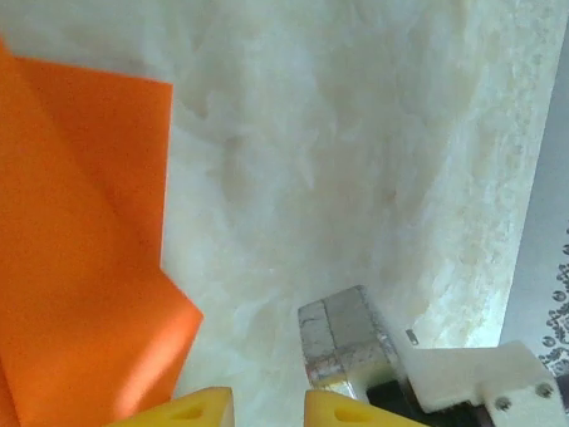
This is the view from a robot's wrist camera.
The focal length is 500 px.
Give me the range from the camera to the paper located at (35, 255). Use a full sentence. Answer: The photo places the paper located at (35, 255) at a depth of 11.6 cm.
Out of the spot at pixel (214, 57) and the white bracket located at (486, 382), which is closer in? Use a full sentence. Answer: The spot at pixel (214, 57) and the white bracket located at (486, 382) differ in depth, and the closer of them is the white bracket located at (486, 382).
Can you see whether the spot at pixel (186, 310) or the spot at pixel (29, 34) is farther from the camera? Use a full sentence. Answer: Between the spot at pixel (186, 310) and the spot at pixel (29, 34), the object deeper in the scene is the spot at pixel (186, 310).
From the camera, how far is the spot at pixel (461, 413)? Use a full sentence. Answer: Judging by eye, the spot at pixel (461, 413) is 11.2 cm from the camera.
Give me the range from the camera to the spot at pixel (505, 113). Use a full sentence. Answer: From the lens, the spot at pixel (505, 113) is about 43.8 cm away.
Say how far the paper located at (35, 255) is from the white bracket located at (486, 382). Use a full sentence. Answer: The direct distance between the paper located at (35, 255) and the white bracket located at (486, 382) works out to 10.9 cm.
